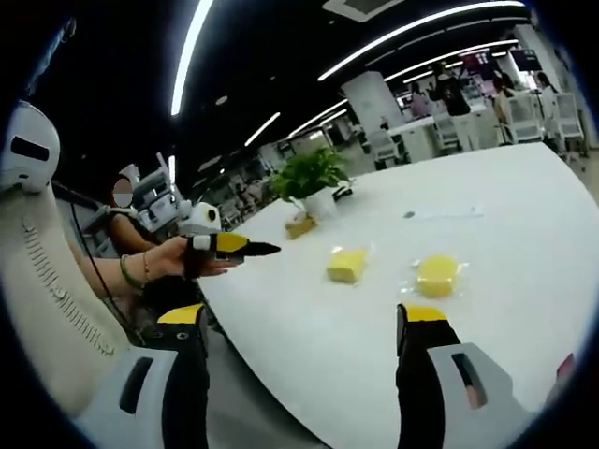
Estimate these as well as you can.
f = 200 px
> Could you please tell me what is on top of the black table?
The table is actually white.
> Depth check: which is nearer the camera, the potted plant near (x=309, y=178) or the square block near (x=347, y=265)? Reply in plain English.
That's the square block.
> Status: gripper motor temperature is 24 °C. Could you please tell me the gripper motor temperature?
24 °C
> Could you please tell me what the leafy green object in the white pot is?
It is a potted plant.
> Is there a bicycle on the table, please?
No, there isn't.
